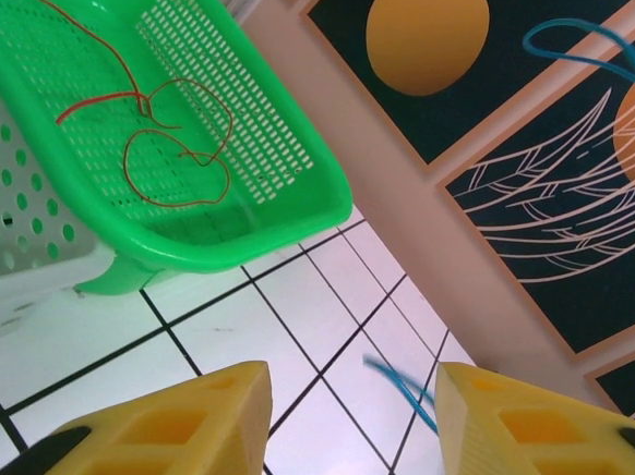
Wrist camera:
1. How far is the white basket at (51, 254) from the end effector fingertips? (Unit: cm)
18.0
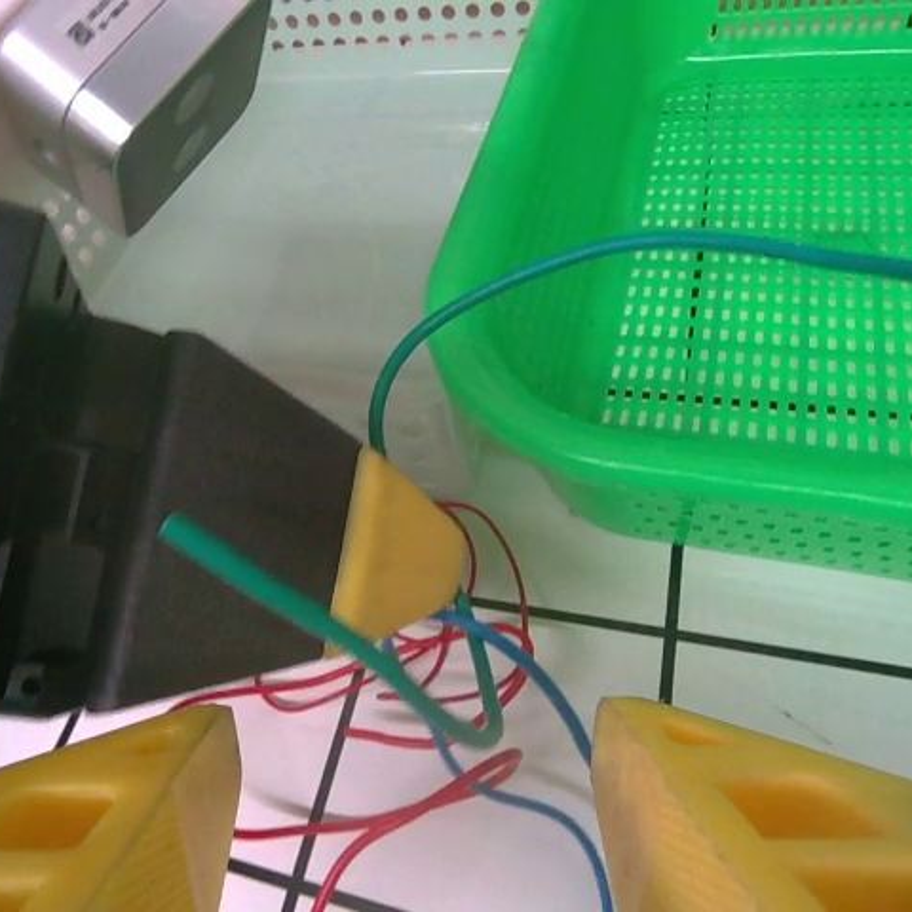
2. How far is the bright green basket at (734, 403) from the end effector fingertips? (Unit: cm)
24.4
